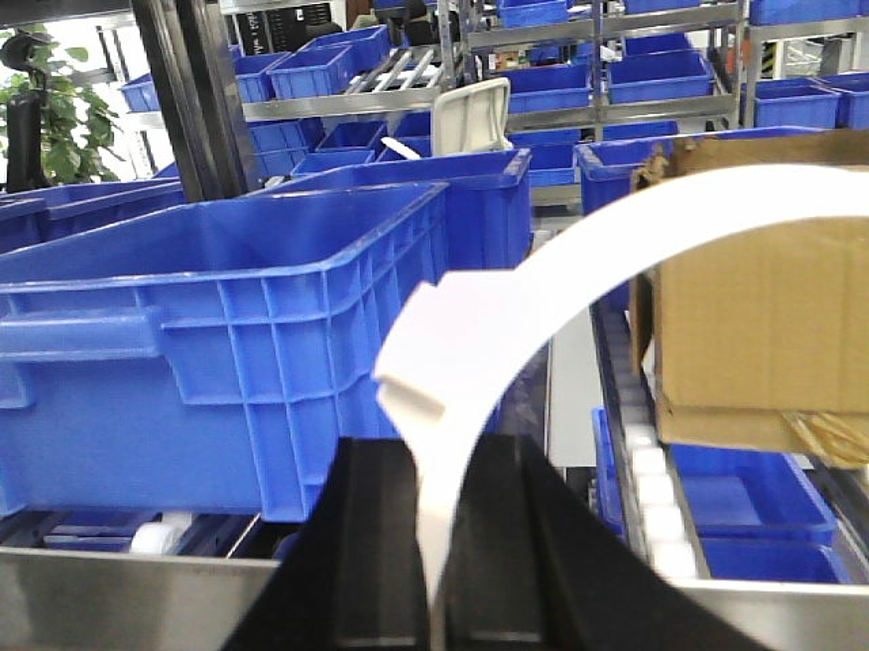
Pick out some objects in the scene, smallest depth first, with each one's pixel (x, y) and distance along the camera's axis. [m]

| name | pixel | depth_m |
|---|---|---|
| blue plastic bin | [212, 357] | 0.398 |
| cardboard box | [751, 331] | 0.439 |
| blue plastic bin | [489, 216] | 0.781 |
| blue plastic bin | [727, 559] | 0.878 |
| blue plastic bin | [71, 208] | 0.895 |

